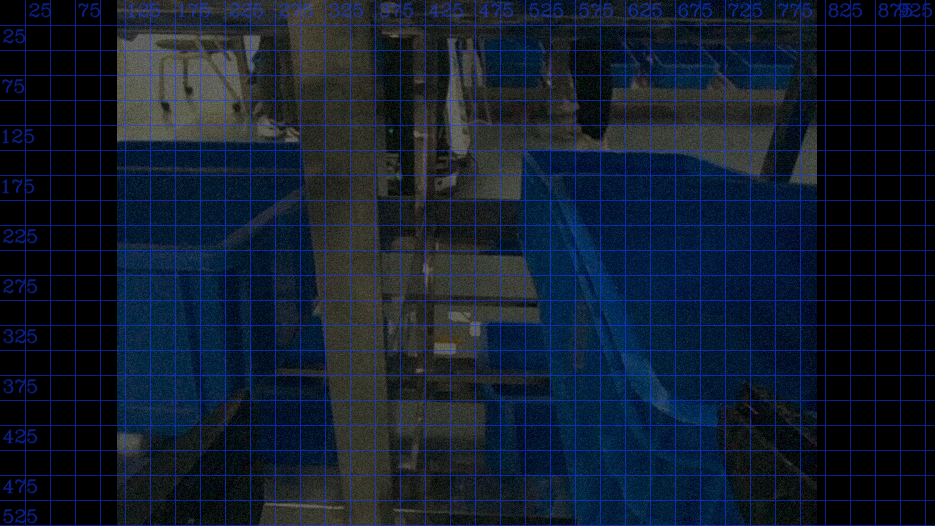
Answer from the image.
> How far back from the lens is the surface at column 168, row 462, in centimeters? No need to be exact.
8 cm
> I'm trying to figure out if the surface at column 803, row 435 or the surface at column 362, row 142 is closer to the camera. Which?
the surface at column 803, row 435
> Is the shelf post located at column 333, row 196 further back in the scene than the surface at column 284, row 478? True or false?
false
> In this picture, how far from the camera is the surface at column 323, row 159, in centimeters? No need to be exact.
29 cm
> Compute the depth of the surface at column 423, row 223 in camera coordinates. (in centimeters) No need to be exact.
105 cm
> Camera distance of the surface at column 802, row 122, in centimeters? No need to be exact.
102 cm
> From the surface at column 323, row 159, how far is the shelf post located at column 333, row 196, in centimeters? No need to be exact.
2 cm
